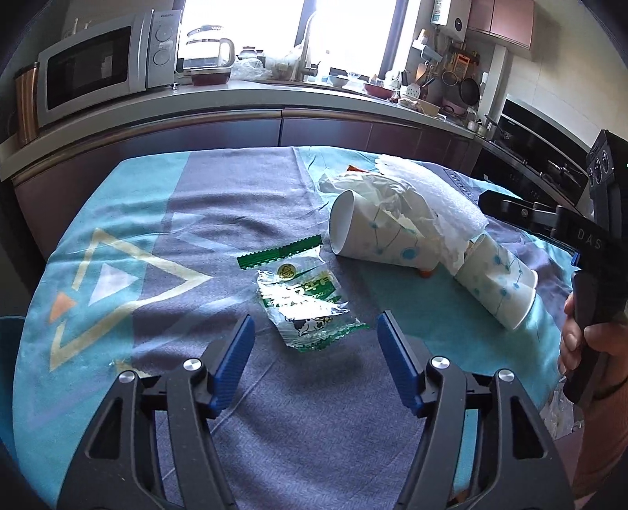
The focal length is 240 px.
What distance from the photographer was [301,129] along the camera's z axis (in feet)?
1.92

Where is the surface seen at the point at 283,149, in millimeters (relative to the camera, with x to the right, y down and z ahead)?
(-49, -164, 351)

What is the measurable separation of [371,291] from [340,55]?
4.957 ft

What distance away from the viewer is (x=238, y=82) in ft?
2.09

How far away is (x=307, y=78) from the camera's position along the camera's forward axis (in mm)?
940

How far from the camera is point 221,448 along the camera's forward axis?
0.275 feet

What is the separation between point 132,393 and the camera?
0.05 meters

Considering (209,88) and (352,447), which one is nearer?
(352,447)

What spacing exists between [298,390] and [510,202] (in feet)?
0.60

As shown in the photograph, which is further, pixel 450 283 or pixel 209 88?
pixel 209 88

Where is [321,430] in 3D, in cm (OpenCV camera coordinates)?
(0.3, 9.2, 10.1)

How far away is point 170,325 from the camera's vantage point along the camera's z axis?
0.12 m

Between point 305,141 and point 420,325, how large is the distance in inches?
23.40

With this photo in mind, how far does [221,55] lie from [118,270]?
89.0 centimetres

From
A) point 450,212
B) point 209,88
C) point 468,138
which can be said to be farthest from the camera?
point 468,138

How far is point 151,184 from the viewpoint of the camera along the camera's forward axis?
0.23 meters

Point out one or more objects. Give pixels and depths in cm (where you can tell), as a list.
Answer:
- microwave (98, 66)
- kettle (207, 47)
- kitchen counter (236, 98): 43.5 cm

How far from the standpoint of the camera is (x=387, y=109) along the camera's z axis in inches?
27.48
